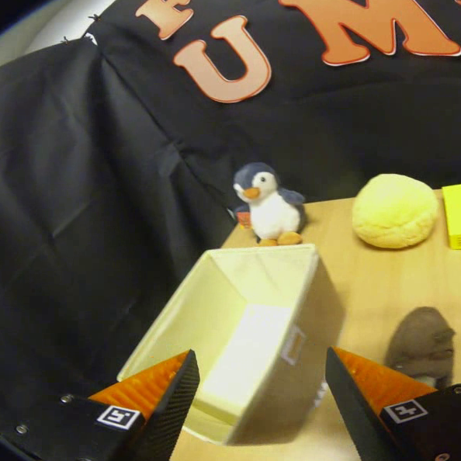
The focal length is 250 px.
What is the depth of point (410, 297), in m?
0.356
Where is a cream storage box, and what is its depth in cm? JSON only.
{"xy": [237, 325], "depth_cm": 44.1}
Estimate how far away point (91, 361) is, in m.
0.659
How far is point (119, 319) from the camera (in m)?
0.791
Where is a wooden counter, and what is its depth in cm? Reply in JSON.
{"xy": [376, 286], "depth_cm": 41.0}
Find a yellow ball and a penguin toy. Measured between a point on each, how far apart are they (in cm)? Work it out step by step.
Yellow ball: at (393, 209), depth ≈ 38.6 cm
Penguin toy: at (269, 205), depth ≈ 56.5 cm
Difference across the image ≈ 20.9 cm
Depth difference = 56.5 - 38.6 = 17.9 cm
Total distance = sqrt(difference across the image^2 + depth difference^2) = sqrt(20.9^2 + 17.9^2) = 27.5 cm
